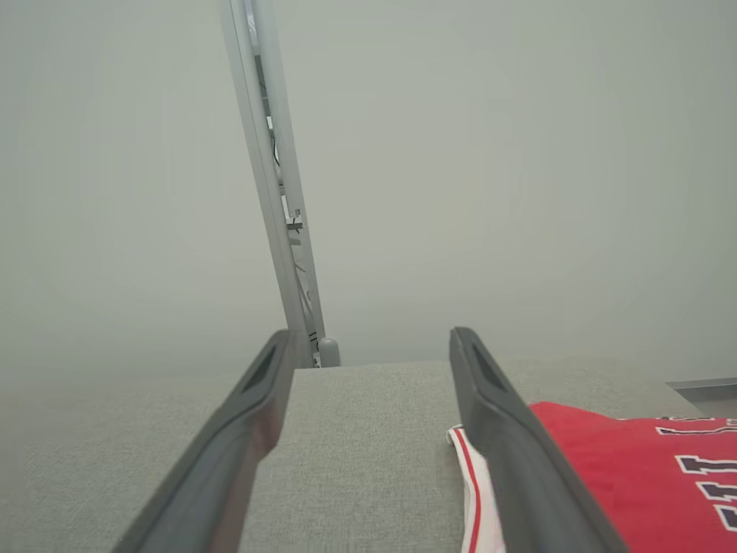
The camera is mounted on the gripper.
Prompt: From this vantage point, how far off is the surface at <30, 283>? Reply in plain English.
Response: Looking through the camera, the surface at <30, 283> is about 27.9 inches away.

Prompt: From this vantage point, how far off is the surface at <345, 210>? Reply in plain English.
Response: Looking through the camera, the surface at <345, 210> is about 26.8 inches away.

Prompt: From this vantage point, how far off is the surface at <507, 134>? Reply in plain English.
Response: Looking through the camera, the surface at <507, 134> is about 24.7 inches away.

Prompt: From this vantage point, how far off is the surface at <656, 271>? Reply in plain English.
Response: Looking through the camera, the surface at <656, 271> is about 26.7 inches away.

